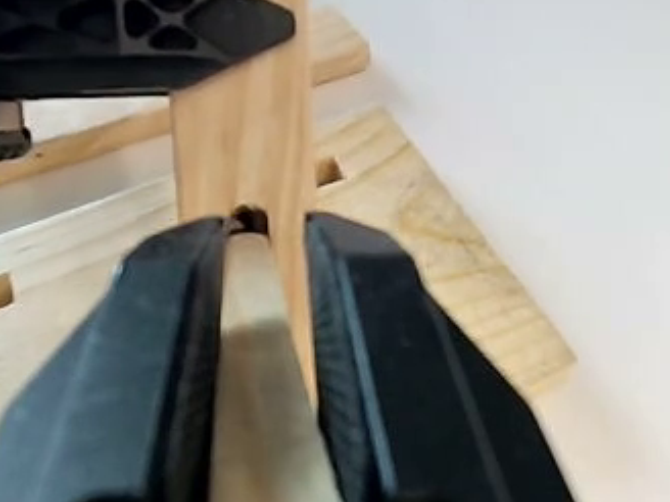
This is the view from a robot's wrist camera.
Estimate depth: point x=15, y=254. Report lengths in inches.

About 8.7 in

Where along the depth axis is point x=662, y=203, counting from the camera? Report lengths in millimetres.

About 292 mm

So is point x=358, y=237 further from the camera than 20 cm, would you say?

No

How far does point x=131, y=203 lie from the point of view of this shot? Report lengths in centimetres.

About 23.8 cm

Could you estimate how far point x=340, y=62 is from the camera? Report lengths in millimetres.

About 309 mm

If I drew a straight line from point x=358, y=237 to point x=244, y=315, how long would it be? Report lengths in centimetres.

About 2.5 cm

